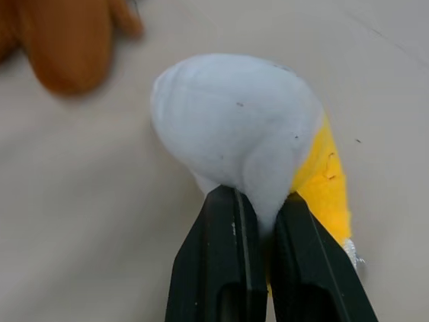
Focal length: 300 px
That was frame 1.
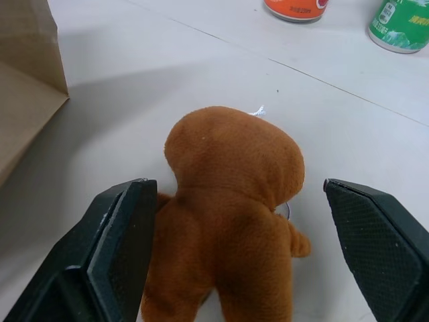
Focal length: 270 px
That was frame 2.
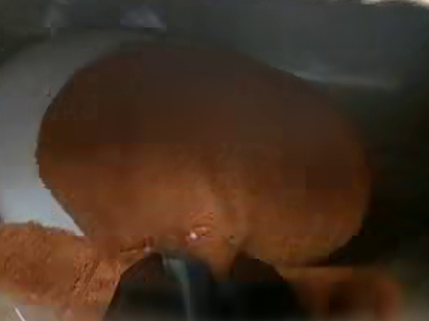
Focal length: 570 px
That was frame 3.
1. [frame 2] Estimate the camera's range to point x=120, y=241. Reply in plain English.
6.3 cm, roughly.
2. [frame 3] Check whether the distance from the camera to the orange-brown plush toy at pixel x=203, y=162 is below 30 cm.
Yes.
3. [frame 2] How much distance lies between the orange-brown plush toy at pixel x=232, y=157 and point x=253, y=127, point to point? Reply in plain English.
About 2.0 cm, straight-line.
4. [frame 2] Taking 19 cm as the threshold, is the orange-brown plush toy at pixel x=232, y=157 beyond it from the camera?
No.
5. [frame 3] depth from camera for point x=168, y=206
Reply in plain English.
That's 11.4 cm.
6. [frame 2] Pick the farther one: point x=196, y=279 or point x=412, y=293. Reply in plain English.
Point x=196, y=279 is more distant.
